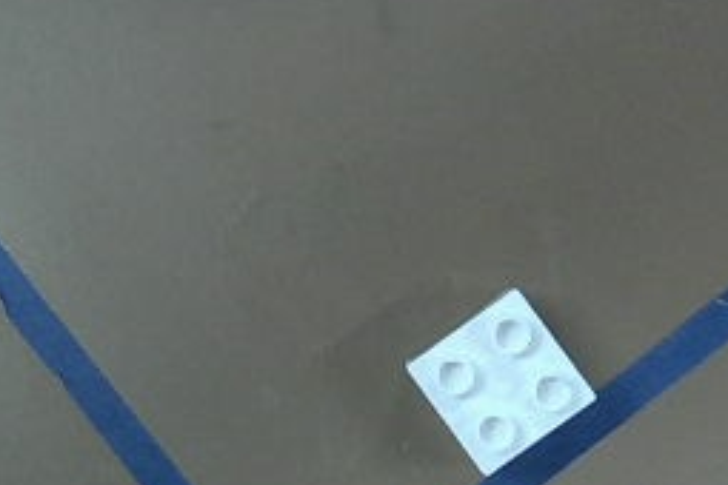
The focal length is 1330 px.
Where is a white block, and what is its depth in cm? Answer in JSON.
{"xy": [503, 386], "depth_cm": 31.5}
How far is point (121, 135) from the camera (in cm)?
32.9
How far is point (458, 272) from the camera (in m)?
0.324
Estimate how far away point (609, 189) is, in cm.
32.1
